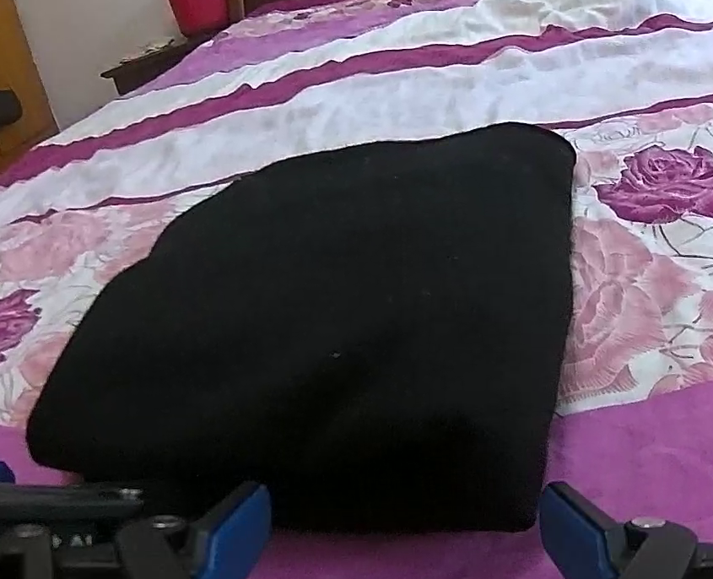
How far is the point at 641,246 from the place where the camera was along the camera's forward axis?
0.875 ft

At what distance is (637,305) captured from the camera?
0.771 feet

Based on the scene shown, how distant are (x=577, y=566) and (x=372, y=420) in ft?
0.25

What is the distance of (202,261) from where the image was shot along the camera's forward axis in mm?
257

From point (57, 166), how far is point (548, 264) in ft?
2.63

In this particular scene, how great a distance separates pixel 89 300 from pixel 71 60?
2.64m

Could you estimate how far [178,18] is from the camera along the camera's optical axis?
2.13 meters

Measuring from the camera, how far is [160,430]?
0.19 metres

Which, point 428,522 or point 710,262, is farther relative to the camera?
point 710,262

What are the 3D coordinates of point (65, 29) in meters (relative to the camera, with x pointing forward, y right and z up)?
(2.436, -1.313, 1.178)

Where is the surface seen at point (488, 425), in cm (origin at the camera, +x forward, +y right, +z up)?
(16.1, 3.5, -3.6)

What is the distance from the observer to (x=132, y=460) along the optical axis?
0.639ft

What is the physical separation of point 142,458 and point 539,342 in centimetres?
13.2

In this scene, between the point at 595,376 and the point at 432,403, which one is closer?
the point at 432,403

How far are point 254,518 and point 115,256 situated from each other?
0.35 metres

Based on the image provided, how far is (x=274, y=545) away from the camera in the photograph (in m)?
0.19

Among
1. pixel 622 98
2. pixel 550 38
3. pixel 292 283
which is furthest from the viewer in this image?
pixel 550 38

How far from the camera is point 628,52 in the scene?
0.51m

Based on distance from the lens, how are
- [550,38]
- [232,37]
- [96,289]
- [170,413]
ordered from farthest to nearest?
[232,37]
[550,38]
[96,289]
[170,413]

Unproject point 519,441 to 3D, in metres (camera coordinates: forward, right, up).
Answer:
(0.162, 0.044, -0.041)

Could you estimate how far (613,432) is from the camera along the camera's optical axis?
0.19m

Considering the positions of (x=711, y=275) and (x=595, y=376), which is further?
(x=711, y=275)

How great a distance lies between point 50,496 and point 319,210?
0.569 ft
